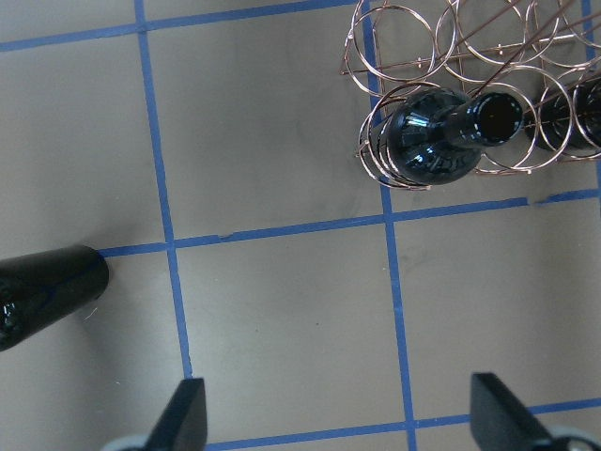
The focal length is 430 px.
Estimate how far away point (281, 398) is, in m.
0.496
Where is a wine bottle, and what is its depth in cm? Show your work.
Location: (435, 136)
Edges: (420, 92), (477, 163)
Span in pixels = sqrt((477 - 420)^2 + (163 - 92)^2) = 91 px
Real span ≈ 6.6 cm
Distance from the camera = focal length * real span / span in pixels = 430 * 6.6 / 91 = 31.2 cm
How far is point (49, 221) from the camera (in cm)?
48.6
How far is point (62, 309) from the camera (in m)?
0.394
